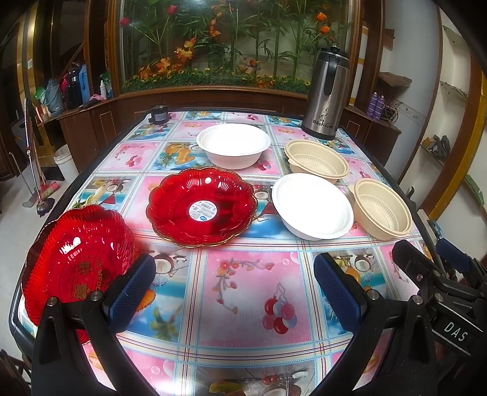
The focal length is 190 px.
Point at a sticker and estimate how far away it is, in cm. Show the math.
Position in the image: (200, 207)
Edges: (188, 211), (217, 211)
Apparent span = 217 - 188 = 29 px
True span ≈ 4.5 cm
Depth = focal length * true span / apparent span = 190 * 4.5 / 29 = 29.5 cm
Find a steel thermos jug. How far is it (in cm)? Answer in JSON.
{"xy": [329, 91], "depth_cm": 41.0}
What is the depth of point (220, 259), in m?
0.231
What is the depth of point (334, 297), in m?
0.076
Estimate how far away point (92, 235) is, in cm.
21.5
